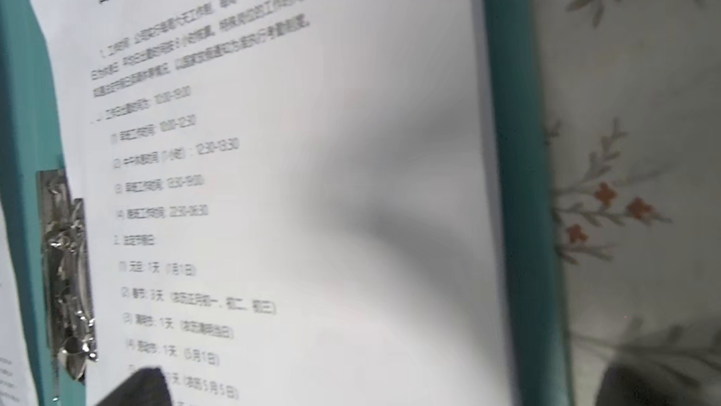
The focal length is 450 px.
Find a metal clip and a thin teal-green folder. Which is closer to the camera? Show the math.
Metal clip: at (67, 282), depth ≈ 21.4 cm
Thin teal-green folder: at (22, 120), depth ≈ 23.7 cm
Depths: 21.4 < 23.7
Closer to the camera: metal clip
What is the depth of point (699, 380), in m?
0.087
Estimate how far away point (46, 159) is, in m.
0.221
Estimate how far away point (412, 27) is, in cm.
11.3
